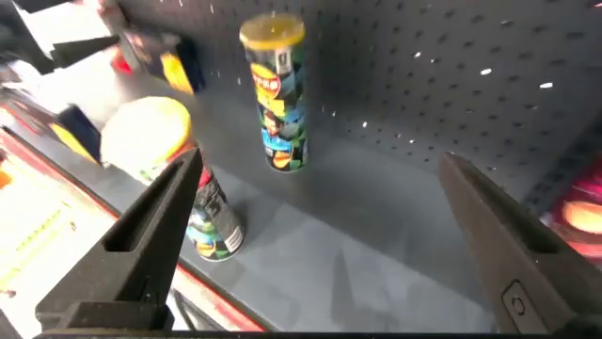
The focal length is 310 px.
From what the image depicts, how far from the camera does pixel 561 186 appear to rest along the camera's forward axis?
1.180 ft

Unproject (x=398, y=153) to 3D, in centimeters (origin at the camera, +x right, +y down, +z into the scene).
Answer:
(15.4, -2.5, 48.2)

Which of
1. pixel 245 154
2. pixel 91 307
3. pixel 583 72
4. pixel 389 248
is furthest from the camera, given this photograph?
pixel 245 154

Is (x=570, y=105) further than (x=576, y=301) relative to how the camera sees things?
Yes

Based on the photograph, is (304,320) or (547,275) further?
(304,320)

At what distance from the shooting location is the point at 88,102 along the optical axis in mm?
668

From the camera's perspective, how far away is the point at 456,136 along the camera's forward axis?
40.1 centimetres

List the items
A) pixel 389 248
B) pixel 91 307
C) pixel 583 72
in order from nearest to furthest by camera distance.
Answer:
pixel 91 307 < pixel 583 72 < pixel 389 248

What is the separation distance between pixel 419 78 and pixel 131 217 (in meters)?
0.369

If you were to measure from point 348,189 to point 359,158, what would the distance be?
66 millimetres

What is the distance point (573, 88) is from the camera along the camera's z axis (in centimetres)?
29.4

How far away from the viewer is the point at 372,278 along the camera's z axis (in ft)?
1.211

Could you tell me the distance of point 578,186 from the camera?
0.341 metres

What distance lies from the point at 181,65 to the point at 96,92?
0.263 m

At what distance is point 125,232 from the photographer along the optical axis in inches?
3.29

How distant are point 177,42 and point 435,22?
45.0 cm

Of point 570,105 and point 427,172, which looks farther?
point 427,172

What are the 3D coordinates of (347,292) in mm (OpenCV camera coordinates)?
(56, 144, 362)

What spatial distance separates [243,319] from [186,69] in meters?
0.462

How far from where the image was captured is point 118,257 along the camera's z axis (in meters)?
0.074

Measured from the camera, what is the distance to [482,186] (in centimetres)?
10.0

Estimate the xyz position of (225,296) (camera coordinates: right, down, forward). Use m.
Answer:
(-0.093, 0.157, 0.382)

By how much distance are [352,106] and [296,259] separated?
0.778 ft
